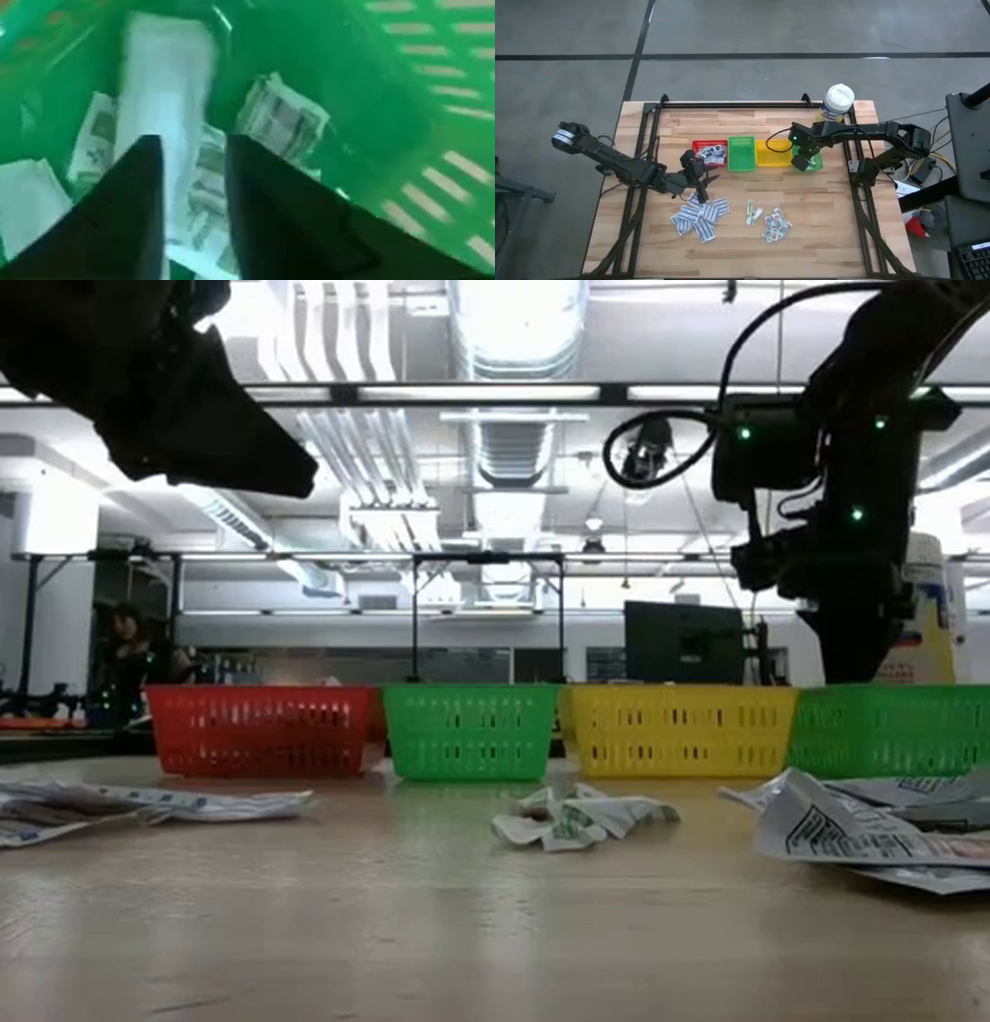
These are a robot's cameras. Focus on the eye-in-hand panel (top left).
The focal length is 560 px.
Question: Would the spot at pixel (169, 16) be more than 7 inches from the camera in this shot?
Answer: no

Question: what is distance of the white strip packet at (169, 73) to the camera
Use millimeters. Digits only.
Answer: 136

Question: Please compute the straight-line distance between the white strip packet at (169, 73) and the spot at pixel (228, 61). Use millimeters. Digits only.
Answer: 18

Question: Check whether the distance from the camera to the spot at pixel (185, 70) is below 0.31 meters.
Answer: yes

